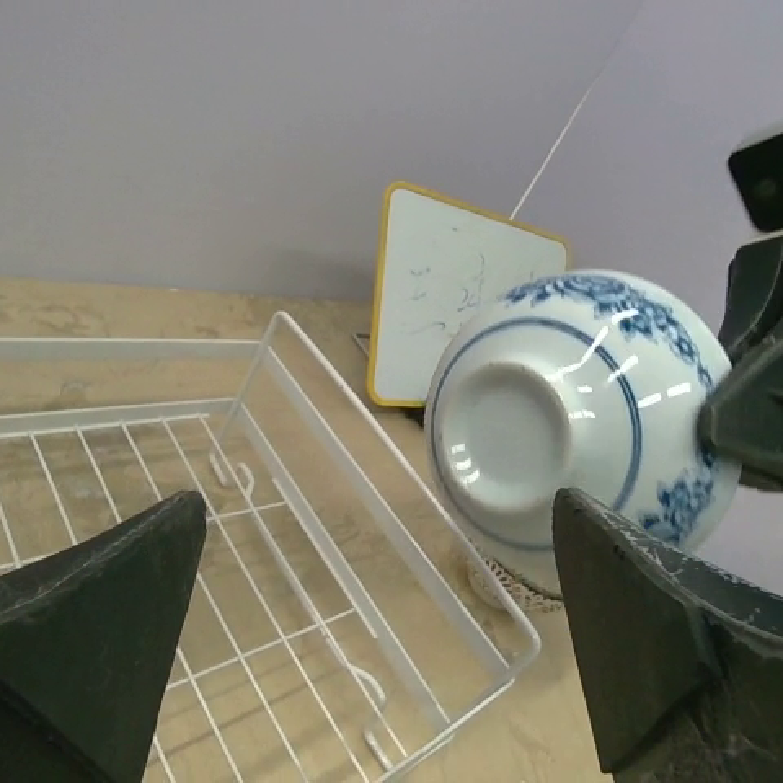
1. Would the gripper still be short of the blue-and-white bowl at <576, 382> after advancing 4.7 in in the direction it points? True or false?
False
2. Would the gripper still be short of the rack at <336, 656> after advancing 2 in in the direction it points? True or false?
True
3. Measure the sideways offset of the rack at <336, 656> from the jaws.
For the fingers to line up with the rack at <336, 656>, the hand should shift 0.04 m left.
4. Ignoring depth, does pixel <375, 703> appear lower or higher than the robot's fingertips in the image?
In the image, pixel <375, 703> appears lower than the robot's fingertips.
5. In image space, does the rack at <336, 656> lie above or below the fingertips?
The rack at <336, 656> appears below the fingertips in the picture.
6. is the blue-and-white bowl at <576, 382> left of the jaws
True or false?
False
